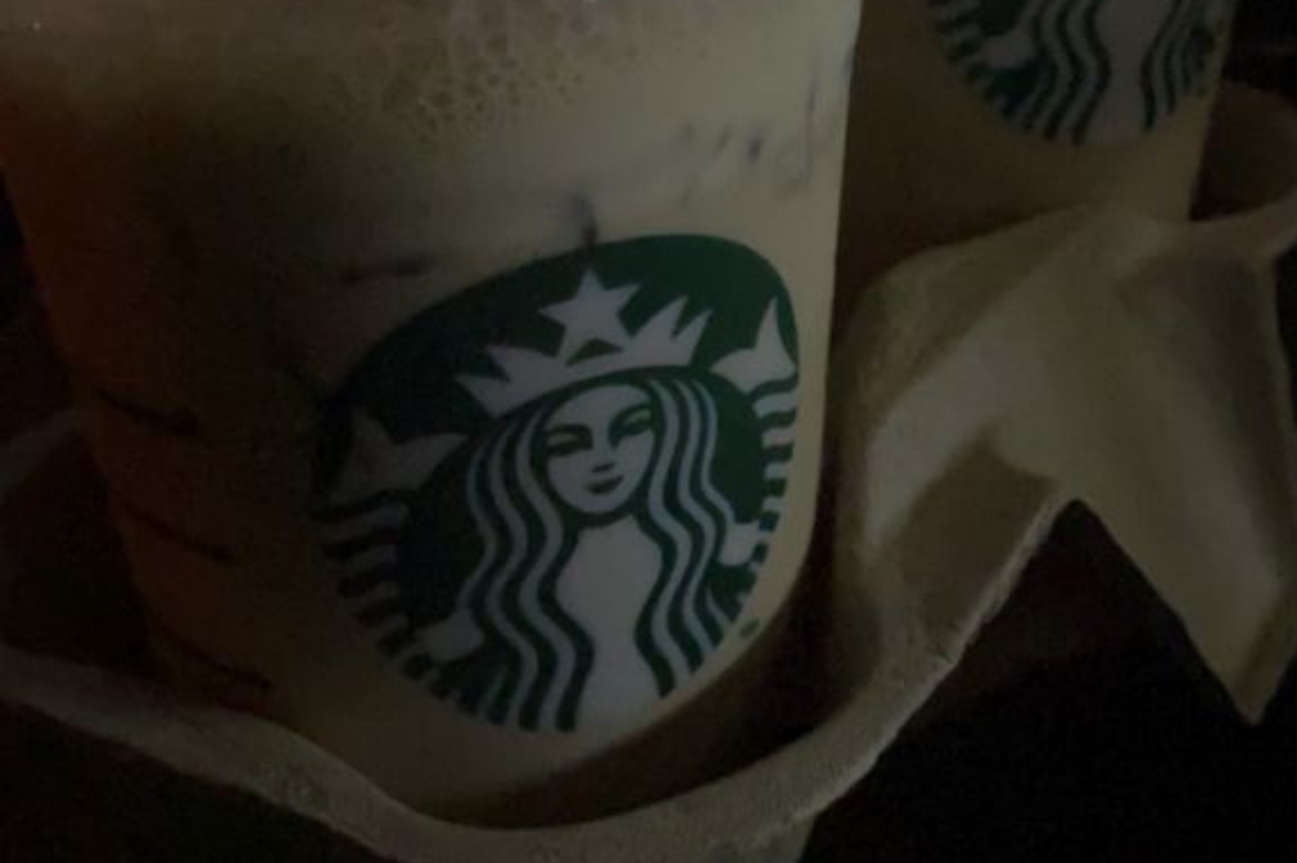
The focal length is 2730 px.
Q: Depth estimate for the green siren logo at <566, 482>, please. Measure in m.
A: ~0.270 meters
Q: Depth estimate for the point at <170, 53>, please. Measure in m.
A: ~0.252 meters
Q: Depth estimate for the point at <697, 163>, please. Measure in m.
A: ~0.266 meters
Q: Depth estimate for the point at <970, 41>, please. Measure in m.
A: ~0.331 meters
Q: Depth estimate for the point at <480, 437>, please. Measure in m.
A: ~0.265 meters
